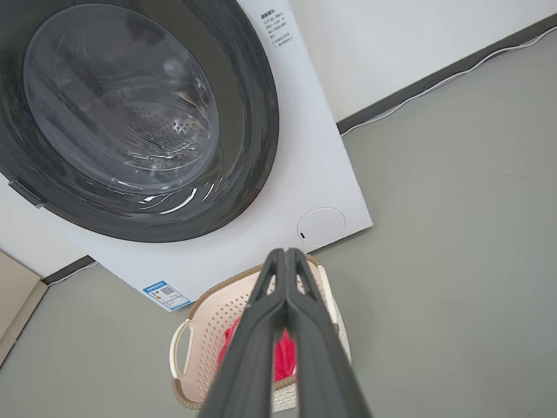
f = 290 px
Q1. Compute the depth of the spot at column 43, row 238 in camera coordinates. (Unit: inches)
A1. around 59.6 inches

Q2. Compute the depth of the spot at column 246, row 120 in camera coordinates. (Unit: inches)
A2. around 20.7 inches

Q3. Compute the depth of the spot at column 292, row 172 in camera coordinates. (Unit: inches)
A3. around 24.7 inches

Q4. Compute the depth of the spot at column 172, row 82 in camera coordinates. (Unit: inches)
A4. around 20.3 inches

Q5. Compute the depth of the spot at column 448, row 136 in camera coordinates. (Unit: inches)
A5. around 36.1 inches

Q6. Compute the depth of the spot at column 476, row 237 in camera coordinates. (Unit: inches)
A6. around 23.5 inches

